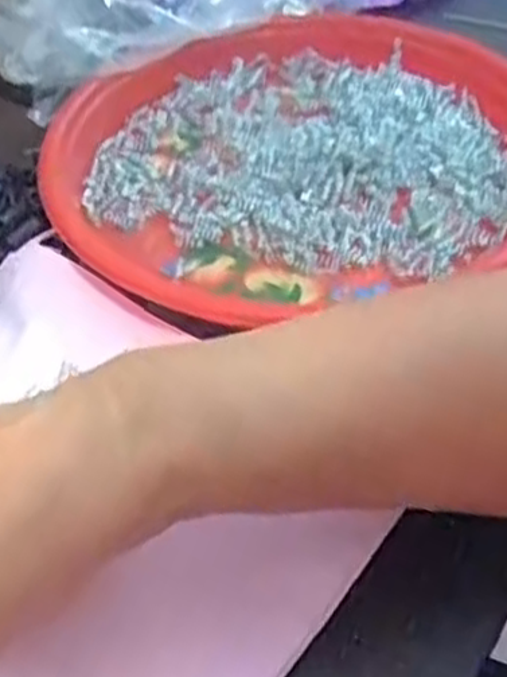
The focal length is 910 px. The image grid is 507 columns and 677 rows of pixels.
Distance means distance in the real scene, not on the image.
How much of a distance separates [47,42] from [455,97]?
0.697ft

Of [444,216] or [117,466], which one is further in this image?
[444,216]

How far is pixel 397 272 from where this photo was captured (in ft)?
1.299

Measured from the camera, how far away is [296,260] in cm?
40.1

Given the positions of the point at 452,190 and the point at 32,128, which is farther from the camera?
the point at 32,128

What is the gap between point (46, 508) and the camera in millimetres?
239

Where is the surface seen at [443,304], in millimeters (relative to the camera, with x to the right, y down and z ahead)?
(57, -10, 279)

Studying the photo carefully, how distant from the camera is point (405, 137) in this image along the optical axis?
17.48 inches

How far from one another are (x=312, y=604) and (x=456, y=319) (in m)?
0.103

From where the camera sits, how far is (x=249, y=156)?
441mm

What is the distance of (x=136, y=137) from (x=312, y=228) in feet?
0.387

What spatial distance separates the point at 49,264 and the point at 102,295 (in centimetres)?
3.6

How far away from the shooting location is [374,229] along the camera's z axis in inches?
16.16

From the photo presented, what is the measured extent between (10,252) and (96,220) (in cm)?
4.3

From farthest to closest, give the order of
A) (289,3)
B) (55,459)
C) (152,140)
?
1. (289,3)
2. (152,140)
3. (55,459)

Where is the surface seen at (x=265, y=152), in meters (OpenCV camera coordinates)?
(0.006, -0.089, 0.437)

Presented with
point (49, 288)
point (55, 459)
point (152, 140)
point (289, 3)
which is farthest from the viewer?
point (289, 3)

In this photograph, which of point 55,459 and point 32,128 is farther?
point 32,128

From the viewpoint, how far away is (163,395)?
0.254 metres

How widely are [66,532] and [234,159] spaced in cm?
25.0

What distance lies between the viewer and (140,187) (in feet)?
1.441

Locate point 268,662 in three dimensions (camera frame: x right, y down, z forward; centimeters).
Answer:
(0.4, 10.1, 29.0)

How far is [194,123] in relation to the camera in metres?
0.477
